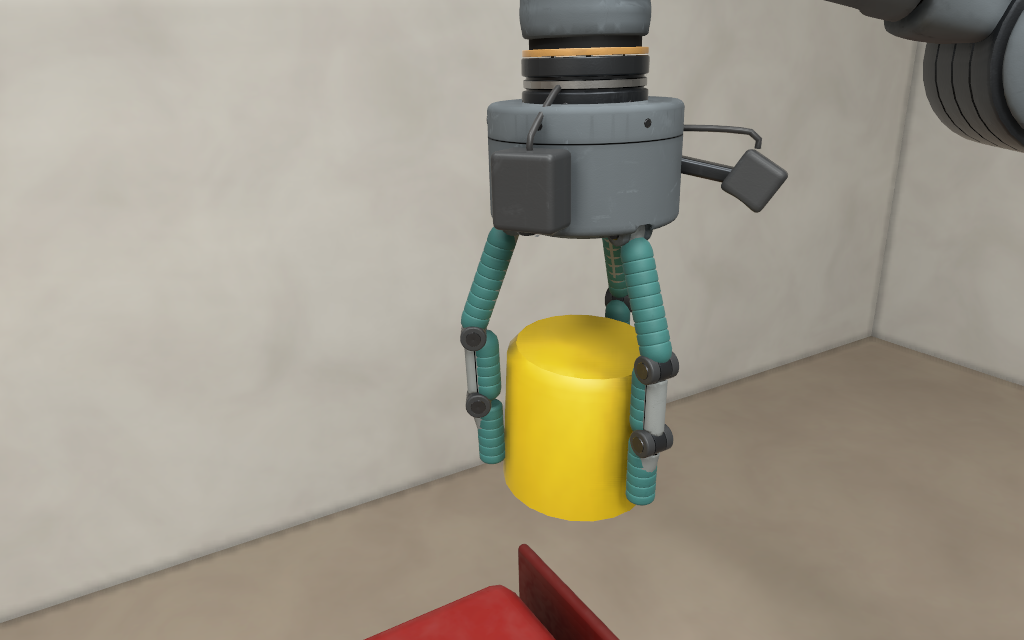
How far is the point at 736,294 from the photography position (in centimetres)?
304.8

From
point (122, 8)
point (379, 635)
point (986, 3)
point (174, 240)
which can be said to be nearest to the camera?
point (986, 3)

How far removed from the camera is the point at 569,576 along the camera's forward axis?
202.9cm

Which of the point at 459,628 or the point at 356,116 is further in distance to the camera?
the point at 356,116

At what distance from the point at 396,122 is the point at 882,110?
2.314 metres

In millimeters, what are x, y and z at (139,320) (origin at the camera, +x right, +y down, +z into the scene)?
(-980, 1, 1878)

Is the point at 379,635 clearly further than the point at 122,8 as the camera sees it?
No

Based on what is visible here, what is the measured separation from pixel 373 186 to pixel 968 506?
2125mm

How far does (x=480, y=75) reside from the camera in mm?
2170

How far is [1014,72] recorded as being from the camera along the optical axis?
0.306m

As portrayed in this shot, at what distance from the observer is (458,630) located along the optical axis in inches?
40.25

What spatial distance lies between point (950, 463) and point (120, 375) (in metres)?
2.691

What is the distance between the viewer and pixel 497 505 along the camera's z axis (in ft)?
7.747

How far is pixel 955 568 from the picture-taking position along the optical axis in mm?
2018

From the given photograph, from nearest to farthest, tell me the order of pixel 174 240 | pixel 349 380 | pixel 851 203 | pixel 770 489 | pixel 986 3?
pixel 986 3, pixel 174 240, pixel 349 380, pixel 770 489, pixel 851 203

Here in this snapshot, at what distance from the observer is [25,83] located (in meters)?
1.616

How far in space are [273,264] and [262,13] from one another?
0.655 meters

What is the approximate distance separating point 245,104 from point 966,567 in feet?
7.726

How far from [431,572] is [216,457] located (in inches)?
28.06

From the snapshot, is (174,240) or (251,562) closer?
(174,240)

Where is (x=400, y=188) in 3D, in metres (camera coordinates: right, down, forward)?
(-0.335, -0.395, 2.142)

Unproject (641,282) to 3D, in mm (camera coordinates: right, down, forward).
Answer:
(63, -18, 346)

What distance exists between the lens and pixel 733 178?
35.3 centimetres
